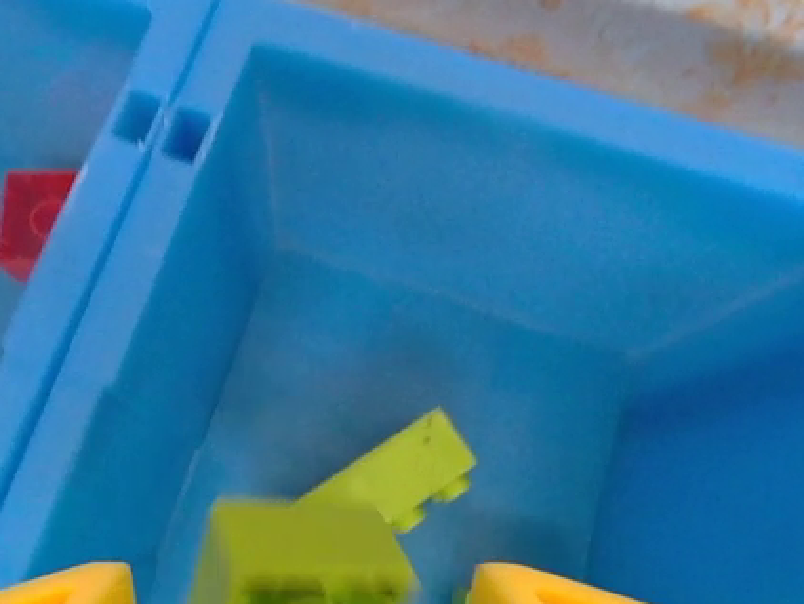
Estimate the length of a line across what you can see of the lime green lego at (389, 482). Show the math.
Actual size ≈ 2.4 cm
Edges: (369, 451), (417, 523)
Size in the image = √((417 − 369)² + (523 − 451)²) = 87 px
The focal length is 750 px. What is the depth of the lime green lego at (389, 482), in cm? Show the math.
Depth = focal length × actual size / size in the image = 750 × 2.4 / 87 = 20.7 cm
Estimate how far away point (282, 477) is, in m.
0.239
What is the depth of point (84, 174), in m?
0.147
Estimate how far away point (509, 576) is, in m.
0.085
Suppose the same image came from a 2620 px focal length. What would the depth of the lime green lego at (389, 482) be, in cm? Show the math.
Depth = focal length × actual size / size in the image = 2620 × 2.4 / 87 = 72.3 cm
